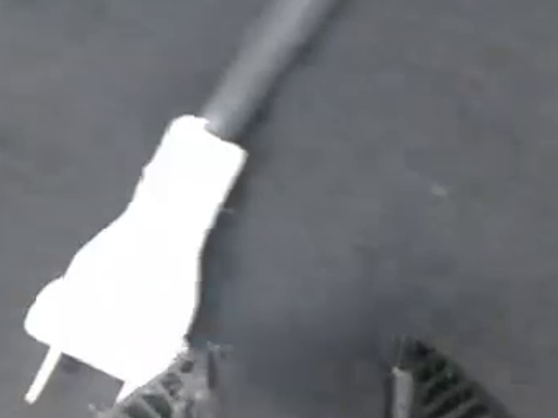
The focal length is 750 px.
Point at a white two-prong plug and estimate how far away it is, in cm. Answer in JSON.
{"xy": [119, 313], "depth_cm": 12.1}
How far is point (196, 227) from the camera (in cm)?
11.7
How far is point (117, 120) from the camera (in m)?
0.112
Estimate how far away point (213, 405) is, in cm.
12.1
